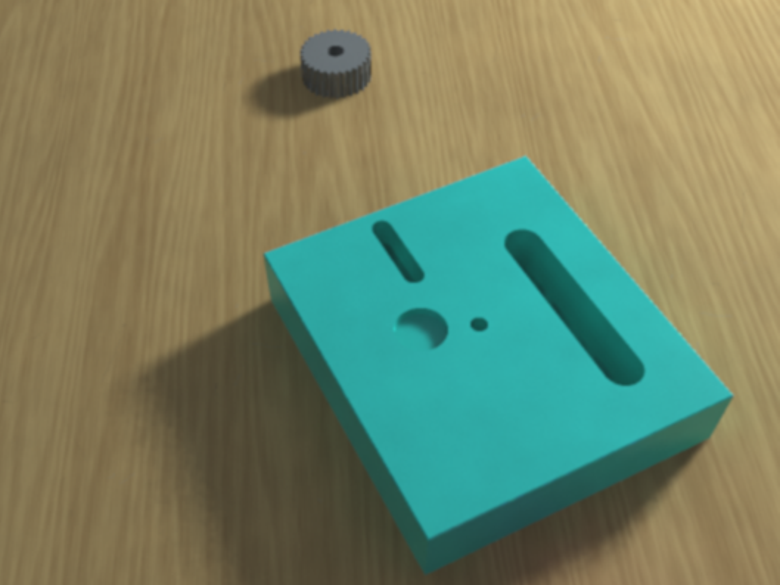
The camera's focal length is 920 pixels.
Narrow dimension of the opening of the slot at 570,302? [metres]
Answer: 0.016
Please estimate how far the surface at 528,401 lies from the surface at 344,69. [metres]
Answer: 0.226
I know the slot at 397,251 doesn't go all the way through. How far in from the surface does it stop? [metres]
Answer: 0.014
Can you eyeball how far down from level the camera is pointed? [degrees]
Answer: 50
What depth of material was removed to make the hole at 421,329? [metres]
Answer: 0.004
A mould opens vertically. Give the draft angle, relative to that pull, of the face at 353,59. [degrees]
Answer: 88
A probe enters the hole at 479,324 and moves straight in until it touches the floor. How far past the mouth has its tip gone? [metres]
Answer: 0.005
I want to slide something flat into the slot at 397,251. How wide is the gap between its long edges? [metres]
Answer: 0.009
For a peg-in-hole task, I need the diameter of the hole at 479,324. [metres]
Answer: 0.007
